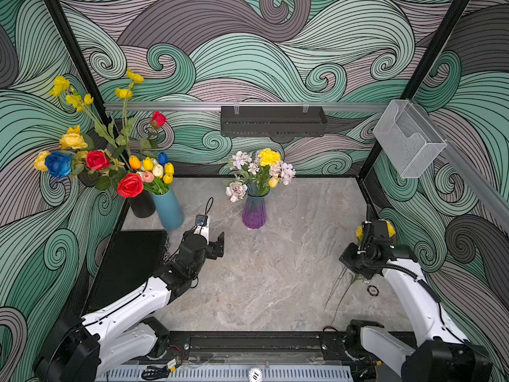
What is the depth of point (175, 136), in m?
1.111
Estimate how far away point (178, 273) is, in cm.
61.9
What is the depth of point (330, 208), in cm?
111.3
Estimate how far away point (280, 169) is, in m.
0.828
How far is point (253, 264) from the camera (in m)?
0.931
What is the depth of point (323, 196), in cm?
115.4
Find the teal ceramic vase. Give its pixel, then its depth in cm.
(170, 211), 95.1 cm
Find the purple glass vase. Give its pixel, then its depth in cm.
(253, 218), 99.1 cm
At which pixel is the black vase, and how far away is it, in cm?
(145, 206), 104.4 cm
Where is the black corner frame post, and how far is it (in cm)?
(366, 166), 121.4 cm
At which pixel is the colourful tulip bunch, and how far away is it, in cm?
(156, 174), 77.2 cm
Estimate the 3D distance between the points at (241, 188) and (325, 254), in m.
0.459
